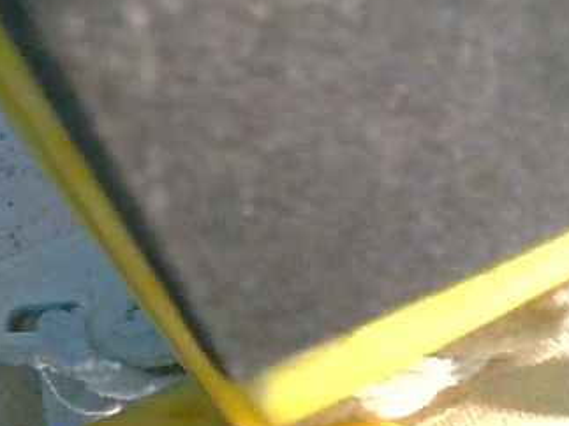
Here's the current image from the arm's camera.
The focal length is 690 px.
Looking at the spot at pixel (550, 333) and the spot at pixel (460, 94), what sits nearer the lens is the spot at pixel (460, 94).
The spot at pixel (460, 94) lies at a distance from the spot at pixel (106, 421) of about 2.3 in.
Weighing the spot at pixel (48, 418) against the spot at pixel (106, 421) for camera distance, the nearer is the spot at pixel (106, 421).
The spot at pixel (532, 132) is at a depth of 1.4 in.
The distance from the camera to the spot at pixel (548, 412) is 3.6 in.
Seen from the camera, the spot at pixel (460, 382) lies at a depth of 3.6 in.
A straight line from the spot at pixel (460, 382) to the spot at pixel (550, 333) would be 0.6 in long.
The real-world distance between the spot at pixel (532, 132) and the spot at pixel (48, 418) is approximately 4.8 in.
